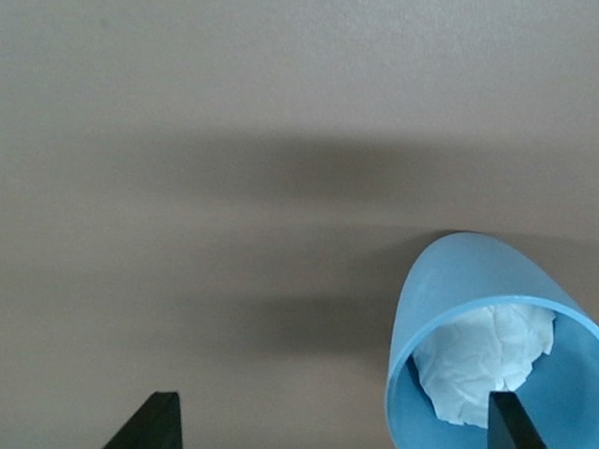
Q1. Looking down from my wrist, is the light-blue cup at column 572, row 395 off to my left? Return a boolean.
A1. False

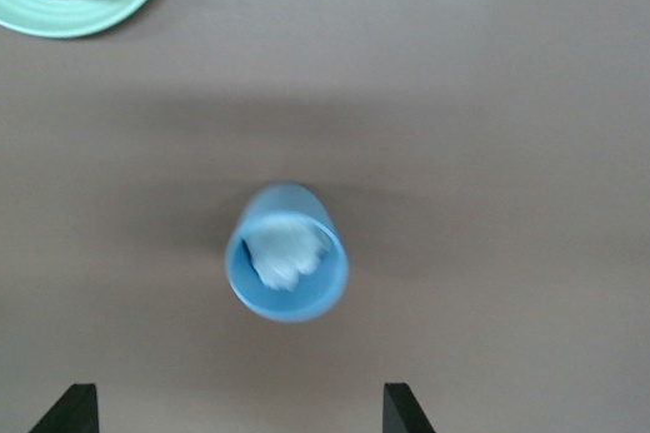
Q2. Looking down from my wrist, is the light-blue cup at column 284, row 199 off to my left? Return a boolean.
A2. False

